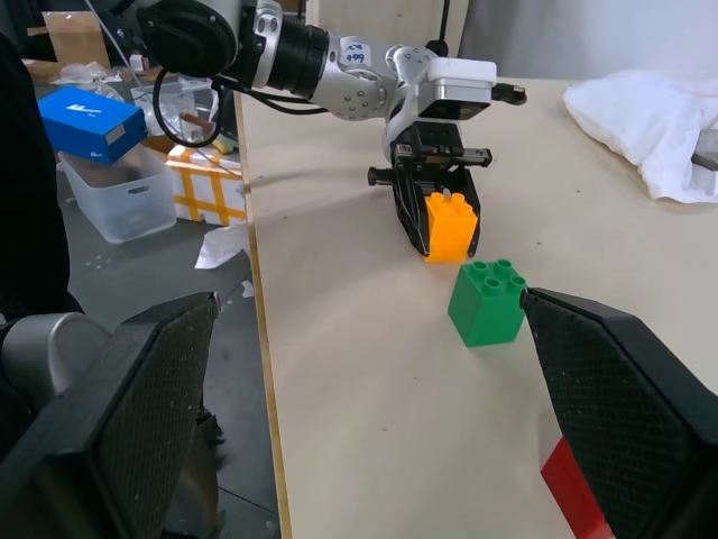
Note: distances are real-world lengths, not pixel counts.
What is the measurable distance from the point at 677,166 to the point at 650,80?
8.52 inches

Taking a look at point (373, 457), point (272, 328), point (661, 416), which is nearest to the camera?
point (661, 416)

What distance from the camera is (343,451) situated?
0.201 m

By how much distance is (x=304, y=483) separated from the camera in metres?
0.188

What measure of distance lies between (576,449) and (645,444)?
2.0 cm

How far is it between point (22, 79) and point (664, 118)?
85.4cm

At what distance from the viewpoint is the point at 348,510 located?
0.180 m

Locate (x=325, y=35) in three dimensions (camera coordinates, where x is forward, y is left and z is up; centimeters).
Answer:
(34.9, 2.0, 18.5)

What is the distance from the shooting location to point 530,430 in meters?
0.216

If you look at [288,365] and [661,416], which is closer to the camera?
[661,416]

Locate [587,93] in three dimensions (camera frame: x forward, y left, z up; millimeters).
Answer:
(617, -334, 247)

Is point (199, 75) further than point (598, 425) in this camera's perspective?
Yes

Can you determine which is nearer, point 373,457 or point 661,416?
point 661,416

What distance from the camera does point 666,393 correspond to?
61 mm

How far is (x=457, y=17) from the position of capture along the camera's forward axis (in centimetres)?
111.3

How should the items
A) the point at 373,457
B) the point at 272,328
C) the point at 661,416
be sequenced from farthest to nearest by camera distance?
1. the point at 272,328
2. the point at 373,457
3. the point at 661,416

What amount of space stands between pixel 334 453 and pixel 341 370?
0.049 meters

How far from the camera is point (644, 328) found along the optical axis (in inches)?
2.86

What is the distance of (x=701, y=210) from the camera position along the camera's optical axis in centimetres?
43.0

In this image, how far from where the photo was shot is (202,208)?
5.092 ft

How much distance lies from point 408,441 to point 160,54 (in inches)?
11.60

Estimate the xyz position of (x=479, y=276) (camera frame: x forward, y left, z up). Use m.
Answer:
(0.254, -0.074, -0.005)

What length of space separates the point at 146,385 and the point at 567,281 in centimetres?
31.3
